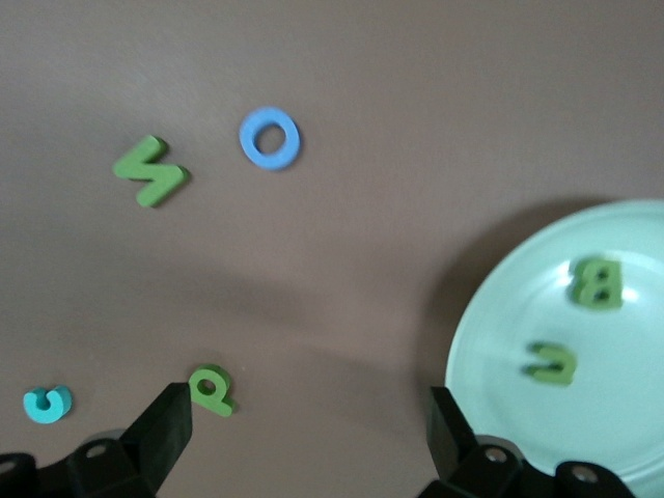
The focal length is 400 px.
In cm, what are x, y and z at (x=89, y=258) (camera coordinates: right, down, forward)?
(-14.8, 0.3, 24.0)

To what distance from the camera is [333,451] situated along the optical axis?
0.851 feet

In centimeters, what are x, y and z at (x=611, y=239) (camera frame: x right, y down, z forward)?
(15.6, -0.8, 22.5)

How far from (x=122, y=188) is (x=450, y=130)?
193 millimetres

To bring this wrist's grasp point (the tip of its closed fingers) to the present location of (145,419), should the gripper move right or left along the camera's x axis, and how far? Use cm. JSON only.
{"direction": "left", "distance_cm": 4.9}

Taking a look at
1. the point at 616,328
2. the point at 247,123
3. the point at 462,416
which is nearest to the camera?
the point at 462,416

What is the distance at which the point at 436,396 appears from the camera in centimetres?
13.8

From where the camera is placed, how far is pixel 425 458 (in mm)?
260

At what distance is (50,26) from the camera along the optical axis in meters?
0.221

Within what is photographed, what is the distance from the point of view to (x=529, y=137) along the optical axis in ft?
0.752

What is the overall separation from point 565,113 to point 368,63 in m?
0.116

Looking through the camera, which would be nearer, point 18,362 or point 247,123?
point 247,123

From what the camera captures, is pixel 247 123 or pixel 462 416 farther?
pixel 247 123

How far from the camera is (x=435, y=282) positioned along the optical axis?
0.242 m

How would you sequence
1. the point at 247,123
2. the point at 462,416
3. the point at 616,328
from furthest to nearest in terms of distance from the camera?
the point at 616,328 > the point at 247,123 > the point at 462,416

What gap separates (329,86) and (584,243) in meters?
0.169

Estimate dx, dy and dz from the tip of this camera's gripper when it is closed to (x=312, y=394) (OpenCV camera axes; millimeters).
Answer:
(-4, 27, 89)

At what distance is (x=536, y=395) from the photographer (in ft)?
0.811

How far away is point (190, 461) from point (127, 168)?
0.618 ft

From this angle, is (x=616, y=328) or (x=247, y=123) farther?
(x=616, y=328)

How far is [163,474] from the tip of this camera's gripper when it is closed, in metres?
0.058

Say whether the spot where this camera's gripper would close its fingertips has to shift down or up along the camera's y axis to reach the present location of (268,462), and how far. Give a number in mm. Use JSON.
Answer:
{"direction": "down", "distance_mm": 74}

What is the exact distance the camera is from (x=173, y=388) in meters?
0.146

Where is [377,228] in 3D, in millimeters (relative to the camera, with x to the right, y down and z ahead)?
(25, -15, 237)

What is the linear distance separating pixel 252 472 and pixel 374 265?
15.9 centimetres

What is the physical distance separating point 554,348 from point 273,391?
0.174 m

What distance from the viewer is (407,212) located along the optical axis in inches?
9.28
